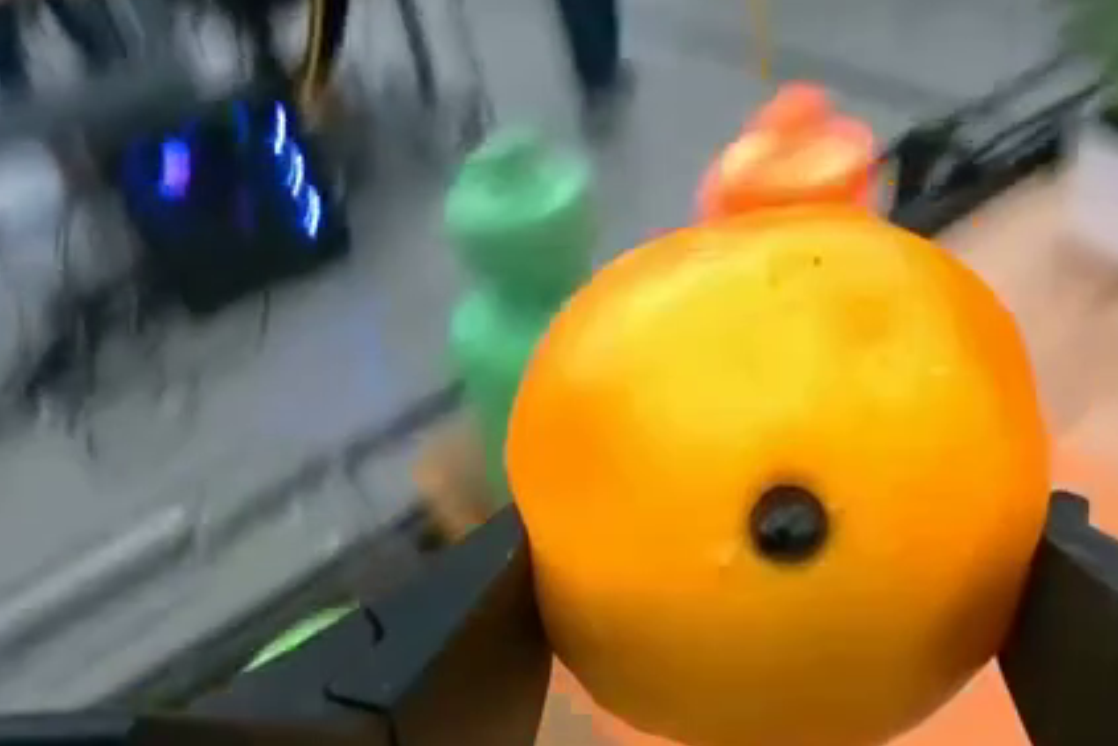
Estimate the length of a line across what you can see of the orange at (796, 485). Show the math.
Physical size ≈ 5.3 cm
Endpoints: (532, 550), (1041, 426)
Size in pixels = √((1041 − 532)² + (550 − 426)²) = 524 px
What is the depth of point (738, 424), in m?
0.079
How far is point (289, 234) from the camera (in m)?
2.247
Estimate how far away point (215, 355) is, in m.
2.079
